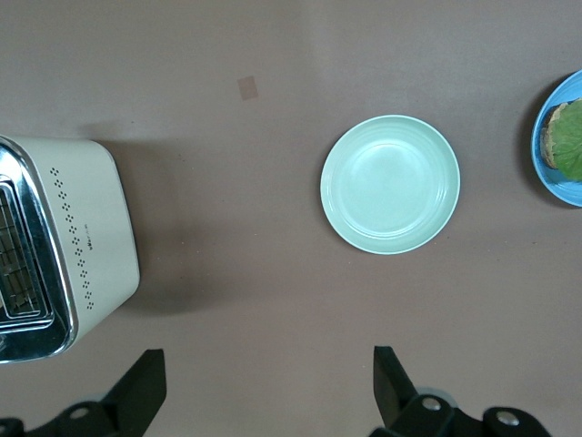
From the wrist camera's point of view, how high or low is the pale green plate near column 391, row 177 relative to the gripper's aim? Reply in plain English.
The gripper's vertical error to the pale green plate, expressed in its own frame, is 96 millimetres up.

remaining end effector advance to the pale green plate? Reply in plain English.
The along-axis distance from the fingertips to the pale green plate works out to 364 millimetres.

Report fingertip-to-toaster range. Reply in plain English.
From the end effector fingertips to the toaster it is 321 millimetres.

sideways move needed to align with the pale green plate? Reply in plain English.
The horizontal offset in the image from the tool tip to the pale green plate is 153 millimetres to the right.

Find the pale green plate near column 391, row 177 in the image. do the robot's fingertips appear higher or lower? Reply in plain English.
The robot's fingertips are lower in the image.

